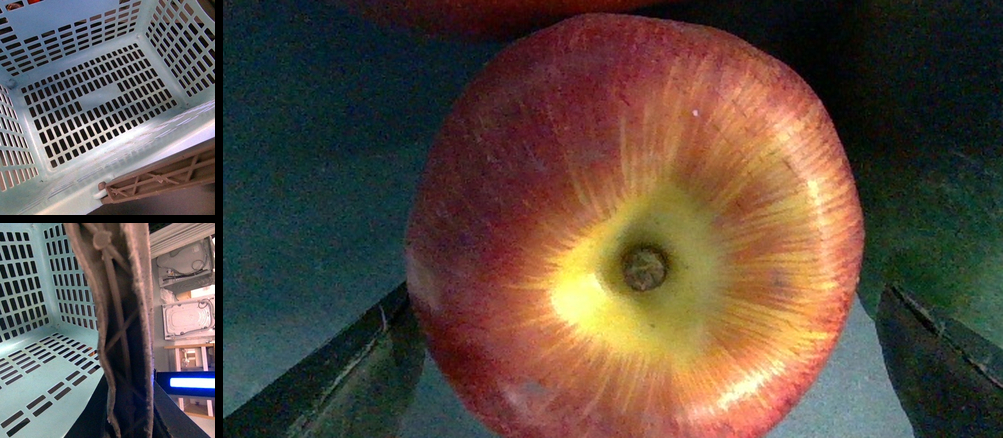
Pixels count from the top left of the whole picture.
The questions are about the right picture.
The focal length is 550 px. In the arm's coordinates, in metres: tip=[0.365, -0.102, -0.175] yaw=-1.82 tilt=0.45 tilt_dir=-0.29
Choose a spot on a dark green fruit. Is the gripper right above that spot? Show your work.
Dark green fruit: pixel (959, 105)
Spot straight below the gripper: (650, 301)
Offset right in the image ≈ 0.047 m
Offset up in the image ≈ 0.036 m
Image right, in the arm's axes = (cos(yaw), sin(yaw)) = (cos(-1.82), sin(-1.82)) = (-0.247, -0.969)
Image up, in the arm's axes = (-sin(yaw), cos(yaw)) = (0.969, -0.247)
Move = offset right × image right + offset up × image up = 0.047 × (-0.247, -0.969) + 0.036 × (0.969, -0.247) = (0.023, -0.054) m
New position = tip + move = (0.365, -0.102) + (0.023, -0.054) = (0.388, -0.156) m
Length of the move = √(0.023² + (-0.054)²) = 0.059 m
Lined up (within 0.02 m)? 0.059 ≥ 0.02, so no
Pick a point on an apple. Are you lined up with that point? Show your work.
Apple: pixel (634, 249)
Spot straight below the gripper: (650, 301)
Offset right in the image ≈ -0.004 m
Offset up in the image ≈ 0.013 m
Image right, in the arm's axes = (cos(yaw), sin(yaw)) = (cos(-1.82), sin(-1.82)) = (-0.247, -0.969)
Image up, in the arm's axes = (-sin(yaw), cos(yaw)) = (0.969, -0.247)
Move = offset right × image right + offset up × image up = -0.004 × (-0.247, -0.969) + 0.013 × (0.969, -0.247) = (0.014, 0.001) m
New position = tip + move = (0.365, -0.102) + (0.014, 0.001) = (0.379, -0.101) m
Length of the move = √(0.014² + 0.001²) = 0.014 m
Lined up (within 0.02 m)? 0.014 < 0.02, so yes
